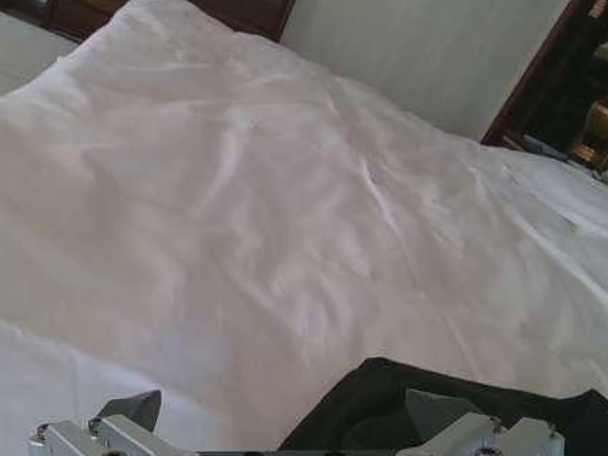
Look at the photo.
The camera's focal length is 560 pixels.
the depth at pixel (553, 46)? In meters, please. 3.429
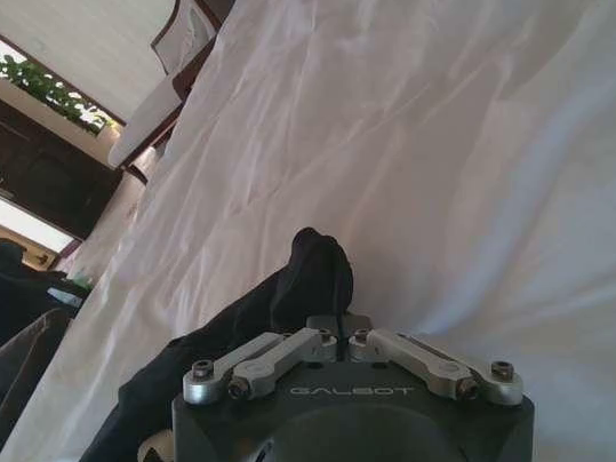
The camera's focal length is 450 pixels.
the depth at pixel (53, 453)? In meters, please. 0.455
